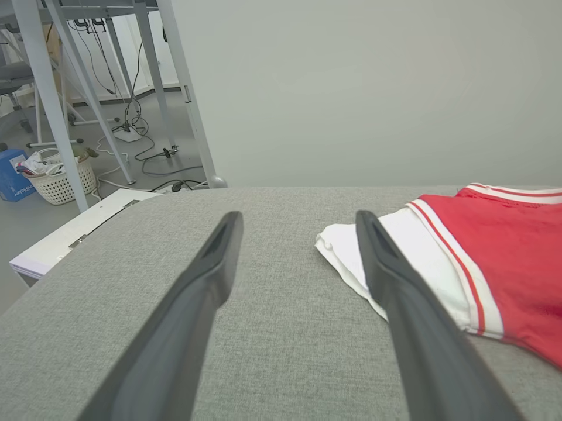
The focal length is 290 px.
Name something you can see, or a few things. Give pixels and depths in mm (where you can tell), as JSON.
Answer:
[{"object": "white basket", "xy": [60, 181]}, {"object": "blue box", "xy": [7, 176], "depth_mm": 1169}, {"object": "white board", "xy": [71, 240]}]

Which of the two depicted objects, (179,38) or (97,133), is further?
(97,133)

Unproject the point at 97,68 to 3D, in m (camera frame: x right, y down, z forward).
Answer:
(-1.456, -1.133, 2.211)

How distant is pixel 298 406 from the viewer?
16.3cm

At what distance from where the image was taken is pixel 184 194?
41.8 centimetres

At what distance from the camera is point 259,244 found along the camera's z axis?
0.280 metres

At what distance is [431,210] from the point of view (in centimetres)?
27.4

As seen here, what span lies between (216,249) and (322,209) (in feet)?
0.800

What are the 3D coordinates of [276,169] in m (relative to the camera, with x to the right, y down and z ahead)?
(-0.009, -0.091, 0.630)

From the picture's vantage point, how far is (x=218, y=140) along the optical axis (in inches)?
24.44

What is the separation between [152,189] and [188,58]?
733 millimetres

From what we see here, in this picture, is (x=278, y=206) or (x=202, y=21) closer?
(x=278, y=206)

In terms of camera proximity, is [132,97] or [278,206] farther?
[132,97]

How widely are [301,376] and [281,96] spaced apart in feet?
1.563

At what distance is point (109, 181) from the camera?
4.208ft

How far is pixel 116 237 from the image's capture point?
0.336 metres

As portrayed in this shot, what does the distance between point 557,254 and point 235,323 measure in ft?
0.830

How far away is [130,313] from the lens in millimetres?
236
